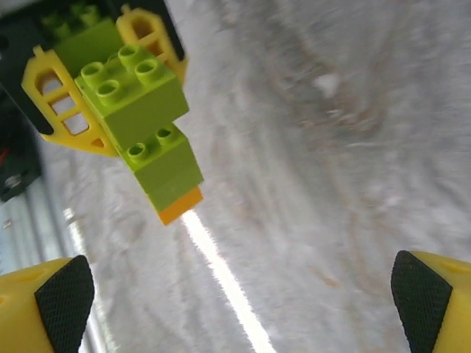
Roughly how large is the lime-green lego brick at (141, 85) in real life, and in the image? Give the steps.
True size ≈ 3.2 cm
Endpoints: (96, 114), (169, 69)
Size in the image = √((169 − 96)² + (114 − 69)²) = 86 px
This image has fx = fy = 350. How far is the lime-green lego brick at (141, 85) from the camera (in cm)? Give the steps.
Depth = focal length × true size ÷ size in the image = 350 × 3.2 ÷ 86 = 13.0 cm
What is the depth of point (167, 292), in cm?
29.4
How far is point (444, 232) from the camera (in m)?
0.220
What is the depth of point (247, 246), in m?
0.276
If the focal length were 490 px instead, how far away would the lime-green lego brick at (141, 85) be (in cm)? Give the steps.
Depth = focal length × true size ÷ size in the image = 490 × 3.2 ÷ 86 = 18.2 cm
